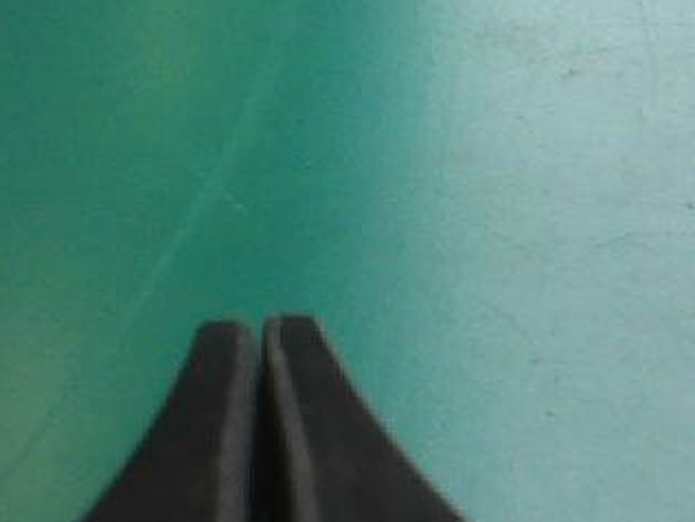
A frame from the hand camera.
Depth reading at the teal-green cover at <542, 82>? 442 millimetres
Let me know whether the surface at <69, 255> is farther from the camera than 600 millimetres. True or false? False
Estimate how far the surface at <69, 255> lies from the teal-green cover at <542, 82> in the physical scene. 202 millimetres
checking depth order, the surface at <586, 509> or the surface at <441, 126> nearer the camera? The surface at <586, 509>
